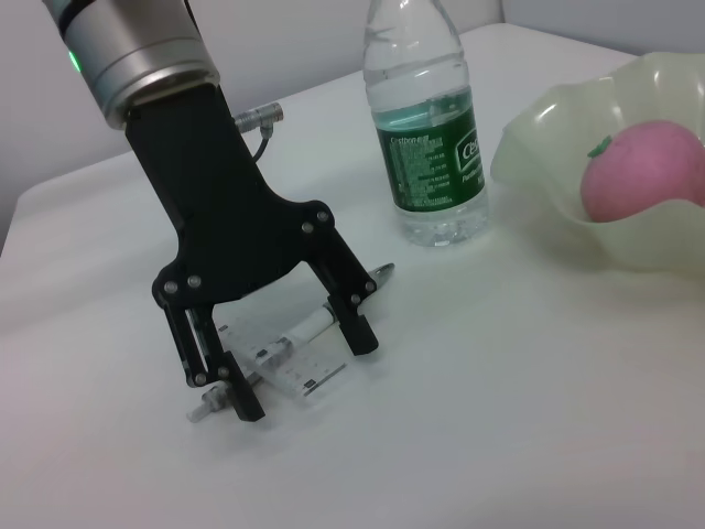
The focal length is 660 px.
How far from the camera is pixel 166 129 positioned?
270 millimetres

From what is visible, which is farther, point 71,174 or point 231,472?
point 71,174

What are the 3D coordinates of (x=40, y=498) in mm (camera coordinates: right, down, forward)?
(-154, 112, 323)

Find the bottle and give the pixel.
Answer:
[427, 121]

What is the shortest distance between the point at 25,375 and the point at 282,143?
0.334m

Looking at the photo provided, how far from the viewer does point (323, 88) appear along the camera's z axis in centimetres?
78.6

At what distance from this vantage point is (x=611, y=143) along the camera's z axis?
36.8 cm

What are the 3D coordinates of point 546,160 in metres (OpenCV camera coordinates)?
(0.121, -0.069, 0.435)

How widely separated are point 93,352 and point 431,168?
240 mm

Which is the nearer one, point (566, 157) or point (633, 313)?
point (633, 313)

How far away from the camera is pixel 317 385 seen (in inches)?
12.39

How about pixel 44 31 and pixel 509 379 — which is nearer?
pixel 509 379

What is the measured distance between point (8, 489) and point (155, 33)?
0.769 ft

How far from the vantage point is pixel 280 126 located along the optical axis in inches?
27.94

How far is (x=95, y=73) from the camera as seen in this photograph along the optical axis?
0.263 meters

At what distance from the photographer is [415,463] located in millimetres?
286

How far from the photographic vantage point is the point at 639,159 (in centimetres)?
35.1

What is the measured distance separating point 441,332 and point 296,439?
0.096m
